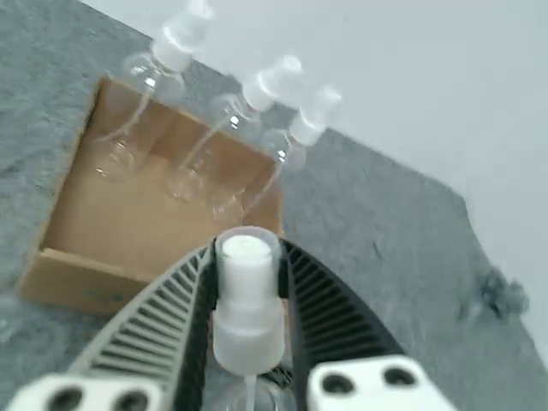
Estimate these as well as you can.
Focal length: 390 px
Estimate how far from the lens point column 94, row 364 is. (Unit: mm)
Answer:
80 mm
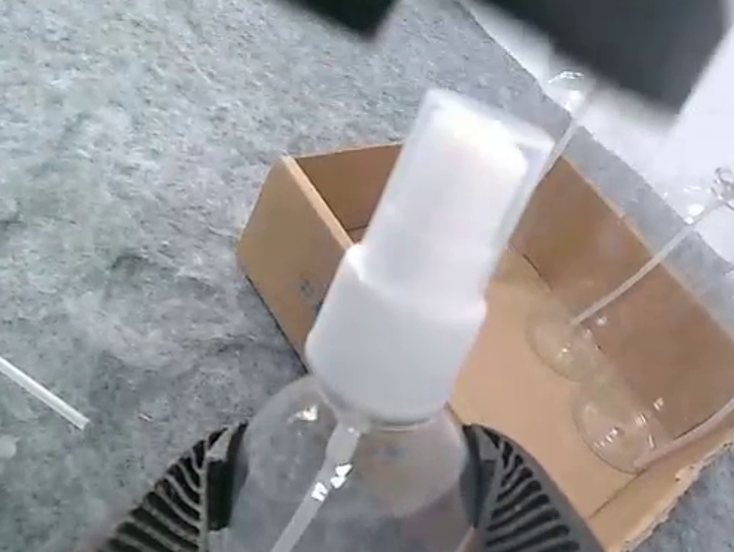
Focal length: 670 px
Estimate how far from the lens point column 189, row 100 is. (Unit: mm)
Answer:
314 mm
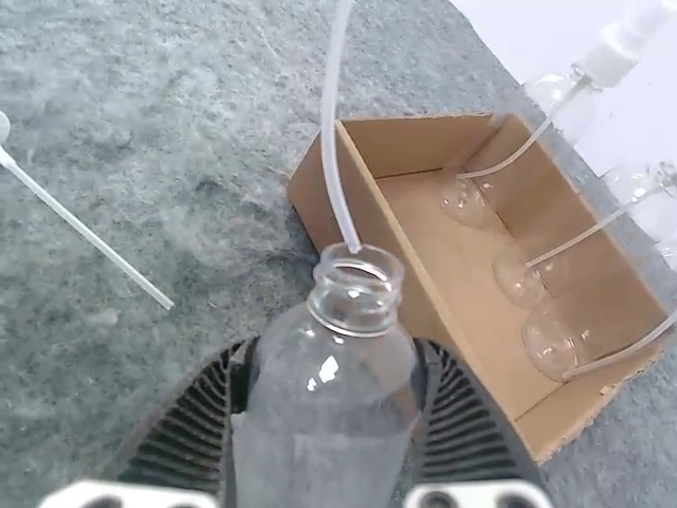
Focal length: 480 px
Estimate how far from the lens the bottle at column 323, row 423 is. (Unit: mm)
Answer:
98 mm
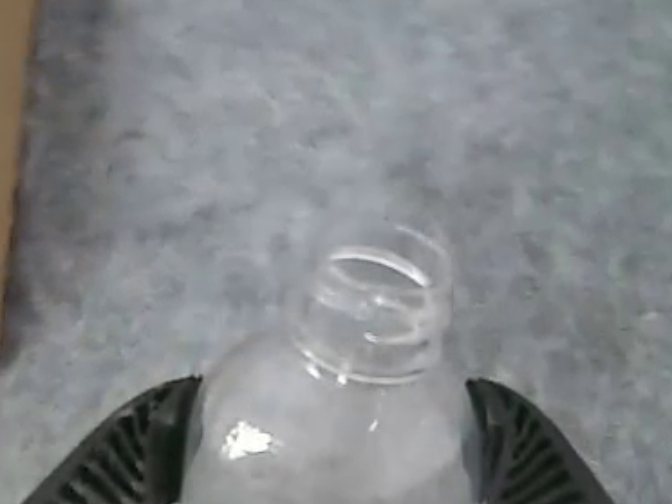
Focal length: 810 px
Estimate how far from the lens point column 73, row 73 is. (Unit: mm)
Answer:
216 mm
